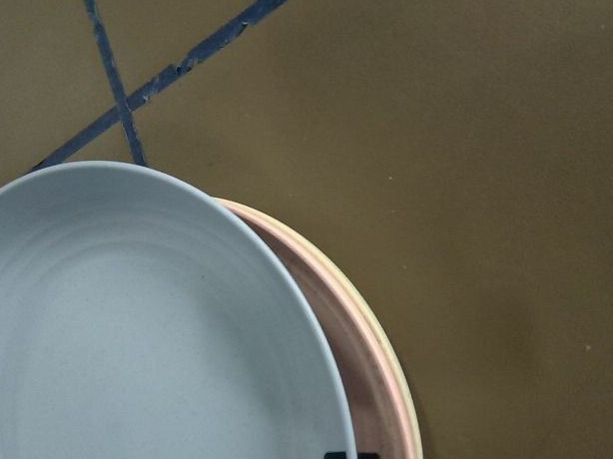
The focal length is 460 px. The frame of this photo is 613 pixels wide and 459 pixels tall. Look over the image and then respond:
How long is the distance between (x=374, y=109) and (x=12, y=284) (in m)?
0.192

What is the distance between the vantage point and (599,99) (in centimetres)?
16.2

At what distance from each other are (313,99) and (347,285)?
9.0 cm

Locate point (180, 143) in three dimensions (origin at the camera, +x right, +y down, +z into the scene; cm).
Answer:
(-7.0, -4.8, 25.9)

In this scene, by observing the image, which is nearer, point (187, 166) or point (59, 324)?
point (59, 324)

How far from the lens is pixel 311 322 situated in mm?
169

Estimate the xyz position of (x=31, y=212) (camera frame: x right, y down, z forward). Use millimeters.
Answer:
(-125, -8, 211)

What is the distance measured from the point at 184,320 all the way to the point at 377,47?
0.147 metres

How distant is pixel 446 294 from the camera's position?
19.1cm

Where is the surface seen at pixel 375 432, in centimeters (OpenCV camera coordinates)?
(2.7, 7.8, 17.6)

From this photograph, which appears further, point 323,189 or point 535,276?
point 323,189

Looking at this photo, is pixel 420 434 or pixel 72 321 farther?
pixel 72 321

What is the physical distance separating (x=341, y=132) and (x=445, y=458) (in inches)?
5.81

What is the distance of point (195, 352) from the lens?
0.667 ft

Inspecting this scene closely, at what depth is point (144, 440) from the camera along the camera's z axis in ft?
0.679

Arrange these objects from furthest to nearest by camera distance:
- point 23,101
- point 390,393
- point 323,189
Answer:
point 23,101 > point 323,189 > point 390,393

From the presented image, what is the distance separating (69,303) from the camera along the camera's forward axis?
0.729 feet

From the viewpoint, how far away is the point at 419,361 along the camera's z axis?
0.644ft

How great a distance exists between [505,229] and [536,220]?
1.1cm

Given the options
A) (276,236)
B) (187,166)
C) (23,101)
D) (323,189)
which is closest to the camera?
(276,236)

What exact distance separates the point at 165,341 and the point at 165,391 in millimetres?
22

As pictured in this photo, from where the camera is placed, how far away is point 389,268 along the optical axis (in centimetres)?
20.2

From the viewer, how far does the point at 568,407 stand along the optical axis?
0.171 m
